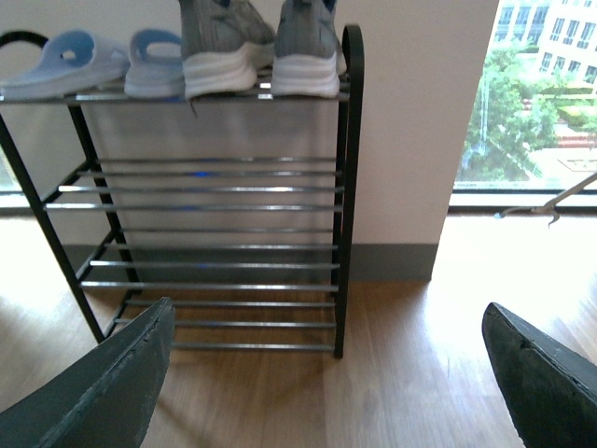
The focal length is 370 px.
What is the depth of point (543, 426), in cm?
7.7
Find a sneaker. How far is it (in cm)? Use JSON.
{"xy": [310, 63], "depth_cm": 40.9}
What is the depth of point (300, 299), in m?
0.865
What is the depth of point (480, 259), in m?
0.966
